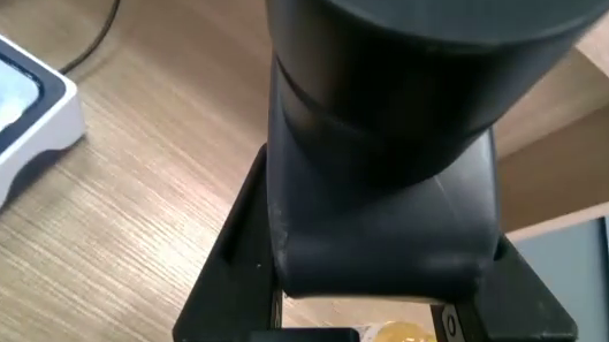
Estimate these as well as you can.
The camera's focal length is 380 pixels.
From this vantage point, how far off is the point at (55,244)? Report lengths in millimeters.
about 286 millimeters
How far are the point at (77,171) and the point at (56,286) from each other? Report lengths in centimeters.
about 9.1 centimeters
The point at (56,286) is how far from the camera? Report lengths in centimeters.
about 27.7 centimeters
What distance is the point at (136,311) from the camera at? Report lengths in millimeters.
about 295 millimeters
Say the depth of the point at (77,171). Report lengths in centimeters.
about 31.1 centimeters
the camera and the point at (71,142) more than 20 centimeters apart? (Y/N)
Y
